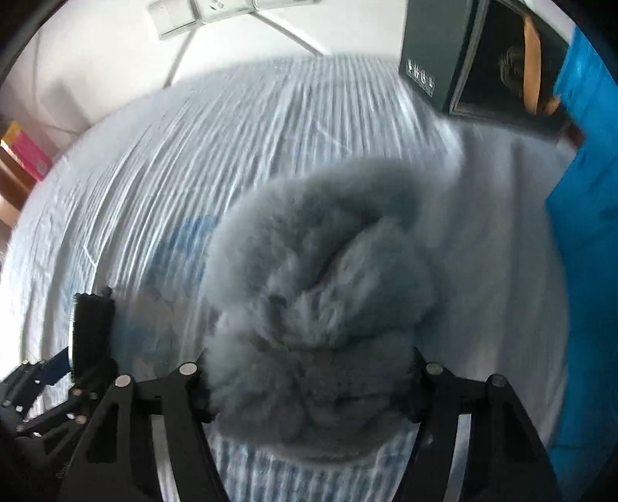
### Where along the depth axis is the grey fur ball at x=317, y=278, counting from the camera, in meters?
0.081 meters

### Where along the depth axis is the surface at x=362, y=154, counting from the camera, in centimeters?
14.3 centimeters

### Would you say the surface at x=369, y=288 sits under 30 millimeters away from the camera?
no

